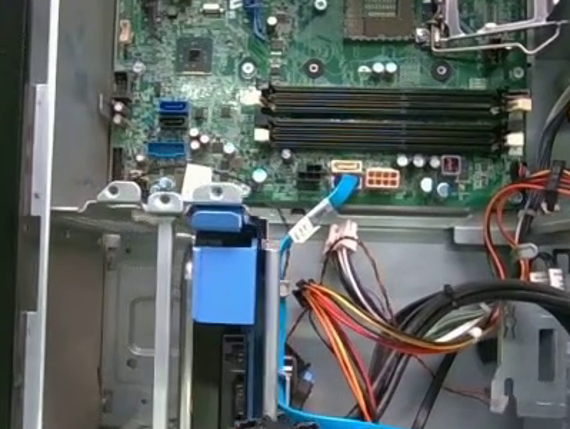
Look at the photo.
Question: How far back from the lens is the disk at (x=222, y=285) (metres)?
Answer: 0.191 m

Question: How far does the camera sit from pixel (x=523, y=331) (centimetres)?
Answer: 29.2 cm

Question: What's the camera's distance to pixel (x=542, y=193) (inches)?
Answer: 12.8 in

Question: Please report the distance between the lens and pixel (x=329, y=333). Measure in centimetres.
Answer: 27.8 cm

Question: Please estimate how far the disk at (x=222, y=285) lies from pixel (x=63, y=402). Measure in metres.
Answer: 0.122 m

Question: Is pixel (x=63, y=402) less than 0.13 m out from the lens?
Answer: no

